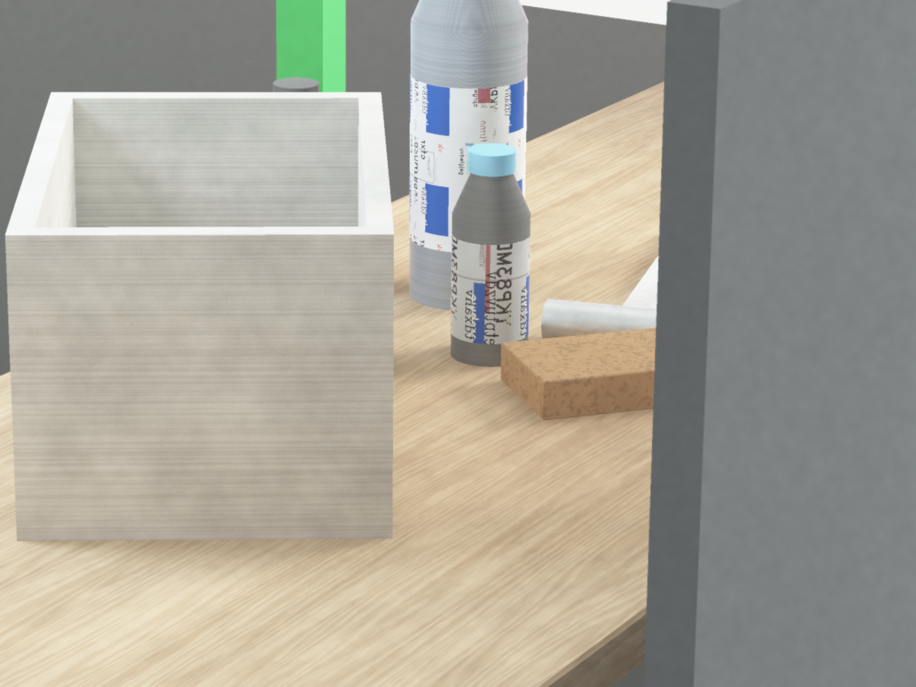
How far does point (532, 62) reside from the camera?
6.516 meters

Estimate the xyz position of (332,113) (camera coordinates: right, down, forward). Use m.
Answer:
(-0.076, -0.140, 1.860)

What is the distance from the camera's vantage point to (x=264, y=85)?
630.0cm

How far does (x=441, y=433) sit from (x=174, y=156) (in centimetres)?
24.3

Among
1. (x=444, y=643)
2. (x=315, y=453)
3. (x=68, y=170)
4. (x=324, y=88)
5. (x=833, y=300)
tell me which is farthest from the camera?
(x=324, y=88)

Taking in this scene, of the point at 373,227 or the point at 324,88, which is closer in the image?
the point at 373,227

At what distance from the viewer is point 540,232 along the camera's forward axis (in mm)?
2185

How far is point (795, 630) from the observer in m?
1.178

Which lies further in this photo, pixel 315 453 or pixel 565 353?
pixel 565 353

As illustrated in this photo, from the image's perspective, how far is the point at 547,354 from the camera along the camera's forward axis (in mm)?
1856

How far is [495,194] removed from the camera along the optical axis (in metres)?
1.879

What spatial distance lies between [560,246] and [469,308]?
0.265 metres

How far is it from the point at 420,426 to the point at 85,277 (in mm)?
290

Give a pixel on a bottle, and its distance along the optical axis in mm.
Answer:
(489, 259), 1885 mm

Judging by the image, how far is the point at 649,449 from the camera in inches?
69.80

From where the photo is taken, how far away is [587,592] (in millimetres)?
1576

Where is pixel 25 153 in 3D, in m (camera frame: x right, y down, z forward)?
(-0.816, -0.359, 5.786)

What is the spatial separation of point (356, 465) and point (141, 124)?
332mm
